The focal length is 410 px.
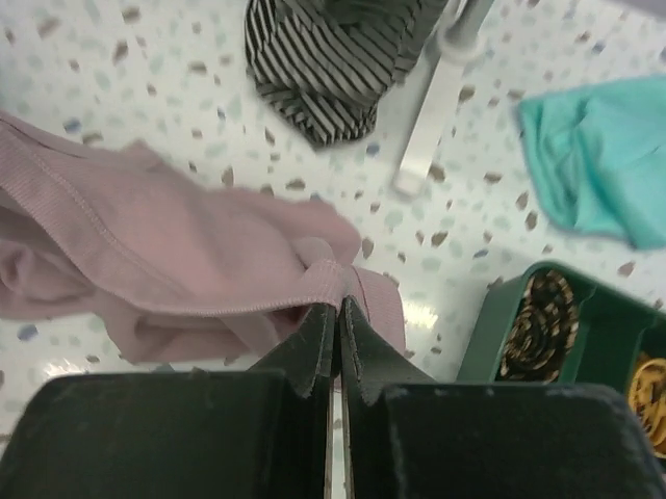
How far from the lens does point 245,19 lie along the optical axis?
407mm

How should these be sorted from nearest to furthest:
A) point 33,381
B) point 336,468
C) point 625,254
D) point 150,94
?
point 336,468
point 33,381
point 150,94
point 625,254

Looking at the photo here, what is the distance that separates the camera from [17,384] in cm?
34.0

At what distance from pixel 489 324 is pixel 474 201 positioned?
0.135 metres

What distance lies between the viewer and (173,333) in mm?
346

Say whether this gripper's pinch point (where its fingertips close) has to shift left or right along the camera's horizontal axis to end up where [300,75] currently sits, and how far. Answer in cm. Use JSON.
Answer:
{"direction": "left", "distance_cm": 3.5}

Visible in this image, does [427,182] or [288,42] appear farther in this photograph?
[427,182]

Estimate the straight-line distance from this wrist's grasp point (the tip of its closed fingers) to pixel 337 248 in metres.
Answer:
0.225

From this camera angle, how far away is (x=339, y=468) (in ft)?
0.343

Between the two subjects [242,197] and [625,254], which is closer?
[242,197]

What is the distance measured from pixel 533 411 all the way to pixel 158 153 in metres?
0.424

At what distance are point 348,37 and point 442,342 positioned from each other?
28.8cm

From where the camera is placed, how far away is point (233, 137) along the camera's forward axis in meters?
0.405

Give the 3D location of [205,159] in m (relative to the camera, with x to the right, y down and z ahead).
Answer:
(-0.132, -0.094, 0.398)

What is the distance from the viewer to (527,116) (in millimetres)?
436

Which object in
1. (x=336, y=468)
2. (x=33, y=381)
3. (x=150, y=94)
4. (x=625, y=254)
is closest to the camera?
(x=336, y=468)

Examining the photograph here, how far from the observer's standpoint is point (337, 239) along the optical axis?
0.375m

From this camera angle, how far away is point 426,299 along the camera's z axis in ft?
1.305

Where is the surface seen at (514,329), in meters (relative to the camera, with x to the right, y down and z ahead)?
(0.153, 0.065, 0.361)

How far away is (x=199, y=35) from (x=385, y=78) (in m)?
0.229

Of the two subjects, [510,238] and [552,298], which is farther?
[510,238]

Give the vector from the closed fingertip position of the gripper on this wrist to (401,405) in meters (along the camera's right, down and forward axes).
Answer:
(0.006, -0.006, -0.117)

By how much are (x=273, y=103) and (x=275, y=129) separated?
0.082 ft

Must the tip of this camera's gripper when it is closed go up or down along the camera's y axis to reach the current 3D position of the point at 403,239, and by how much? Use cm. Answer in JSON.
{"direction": "up", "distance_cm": 3.4}

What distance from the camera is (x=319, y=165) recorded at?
0.411m

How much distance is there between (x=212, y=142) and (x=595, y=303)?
384mm

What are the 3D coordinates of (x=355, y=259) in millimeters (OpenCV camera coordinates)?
(14, 3, 397)
